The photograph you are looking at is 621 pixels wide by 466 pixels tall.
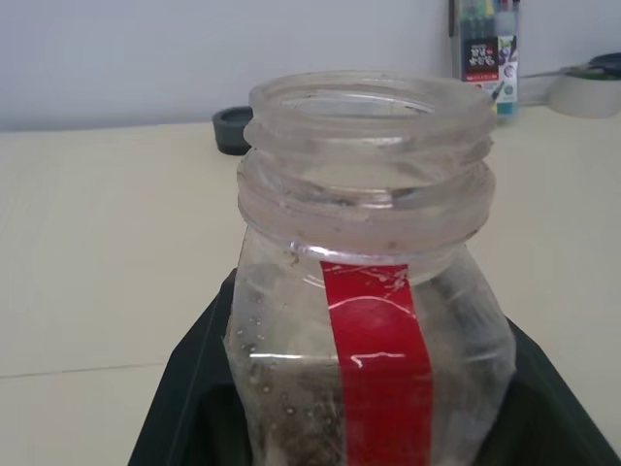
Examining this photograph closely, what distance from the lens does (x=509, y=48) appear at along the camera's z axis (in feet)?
1.464

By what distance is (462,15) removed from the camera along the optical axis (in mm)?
444

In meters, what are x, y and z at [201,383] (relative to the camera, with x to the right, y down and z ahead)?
(-0.017, 0.023, 0.060)

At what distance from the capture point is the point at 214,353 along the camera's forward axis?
0.064m

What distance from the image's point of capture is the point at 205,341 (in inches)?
2.63

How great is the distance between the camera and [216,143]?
0.444 m

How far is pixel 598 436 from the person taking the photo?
0.057 m

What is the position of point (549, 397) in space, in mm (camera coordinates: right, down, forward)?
(39, 27, 62)

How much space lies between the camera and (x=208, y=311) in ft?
0.241

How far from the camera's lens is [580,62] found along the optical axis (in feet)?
1.659

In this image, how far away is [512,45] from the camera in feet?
1.464

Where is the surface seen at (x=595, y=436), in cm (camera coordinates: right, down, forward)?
(4.3, 3.1, 5.7)
